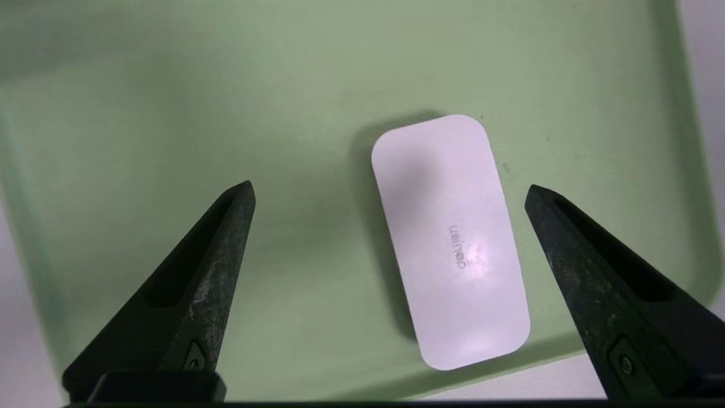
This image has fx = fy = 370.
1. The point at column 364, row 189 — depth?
21.0 centimeters.
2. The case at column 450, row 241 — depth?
18.1 centimeters.
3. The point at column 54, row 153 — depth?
20.1 centimeters.
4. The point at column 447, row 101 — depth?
21.0 centimeters.
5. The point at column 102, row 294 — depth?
20.6 centimeters.
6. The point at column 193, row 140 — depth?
20.5 centimeters.
